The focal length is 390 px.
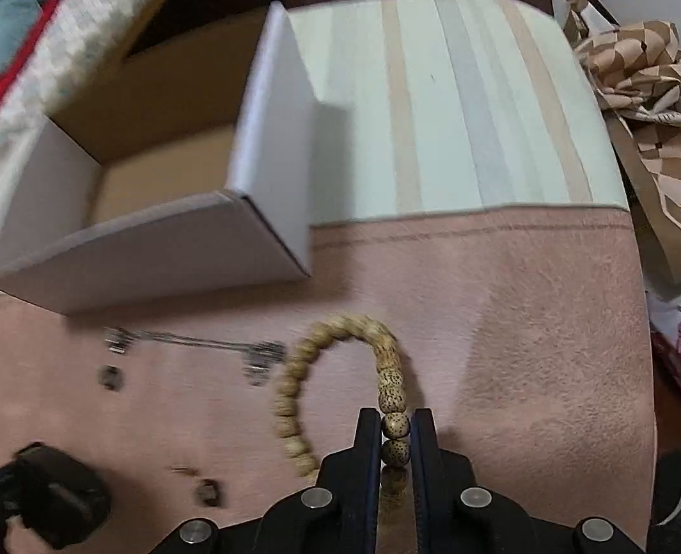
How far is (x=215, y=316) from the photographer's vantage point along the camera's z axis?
18.1 cm

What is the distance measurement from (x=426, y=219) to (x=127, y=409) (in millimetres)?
177

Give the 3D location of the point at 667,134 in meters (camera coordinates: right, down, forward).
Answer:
(0.487, -0.242, 0.422)

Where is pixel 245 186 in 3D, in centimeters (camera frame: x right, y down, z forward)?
(-3.0, -2.9, 12.0)

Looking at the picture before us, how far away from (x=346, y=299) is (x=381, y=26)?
0.204 meters

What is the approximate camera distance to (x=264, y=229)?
0.451 feet

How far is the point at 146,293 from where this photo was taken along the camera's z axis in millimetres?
190

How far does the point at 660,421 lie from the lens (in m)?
0.441

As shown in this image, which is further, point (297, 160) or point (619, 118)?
point (619, 118)

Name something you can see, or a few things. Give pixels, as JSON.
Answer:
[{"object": "wooden bead bracelet", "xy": [327, 371]}]

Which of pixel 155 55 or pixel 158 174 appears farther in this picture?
pixel 158 174

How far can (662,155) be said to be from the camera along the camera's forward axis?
0.425 metres

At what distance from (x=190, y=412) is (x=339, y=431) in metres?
0.072

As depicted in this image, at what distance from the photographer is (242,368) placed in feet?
0.554

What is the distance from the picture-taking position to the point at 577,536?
0.050 meters

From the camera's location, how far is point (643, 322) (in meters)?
0.136

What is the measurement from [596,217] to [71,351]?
299mm

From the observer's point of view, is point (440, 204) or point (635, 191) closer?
point (440, 204)
